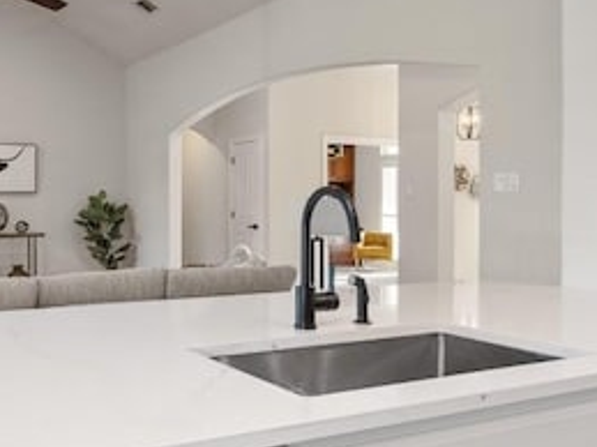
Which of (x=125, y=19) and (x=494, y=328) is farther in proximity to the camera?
(x=125, y=19)

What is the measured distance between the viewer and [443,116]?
19.3 feet

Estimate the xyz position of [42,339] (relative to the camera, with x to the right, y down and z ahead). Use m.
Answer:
(-0.57, 0.26, 1.53)

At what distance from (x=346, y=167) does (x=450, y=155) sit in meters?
7.33

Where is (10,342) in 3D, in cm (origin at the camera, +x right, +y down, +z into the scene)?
(-63, 26, 149)

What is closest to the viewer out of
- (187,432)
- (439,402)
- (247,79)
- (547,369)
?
(187,432)

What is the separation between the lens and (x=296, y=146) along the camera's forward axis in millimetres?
8239

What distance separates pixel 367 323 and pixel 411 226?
4120 millimetres

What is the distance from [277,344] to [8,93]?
6695 mm

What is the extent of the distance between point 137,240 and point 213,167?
5.32 ft

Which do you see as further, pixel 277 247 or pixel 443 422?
pixel 277 247

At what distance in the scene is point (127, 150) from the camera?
814cm

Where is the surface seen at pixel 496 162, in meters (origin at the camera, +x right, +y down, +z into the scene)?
(1.07, -0.35, 4.40)

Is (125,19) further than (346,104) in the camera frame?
No

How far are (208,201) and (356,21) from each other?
437cm

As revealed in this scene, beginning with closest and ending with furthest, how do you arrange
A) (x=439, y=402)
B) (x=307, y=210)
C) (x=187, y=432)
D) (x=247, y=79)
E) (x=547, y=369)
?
1. (x=187, y=432)
2. (x=439, y=402)
3. (x=547, y=369)
4. (x=307, y=210)
5. (x=247, y=79)

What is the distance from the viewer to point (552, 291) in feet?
8.92

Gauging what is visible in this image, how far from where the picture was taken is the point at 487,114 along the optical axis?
4.42 m

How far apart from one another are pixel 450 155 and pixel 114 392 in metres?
5.08

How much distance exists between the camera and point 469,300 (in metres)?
2.39

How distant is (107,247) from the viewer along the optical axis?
772 cm

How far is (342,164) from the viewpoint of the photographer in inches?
521

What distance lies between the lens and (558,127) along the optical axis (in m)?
4.09
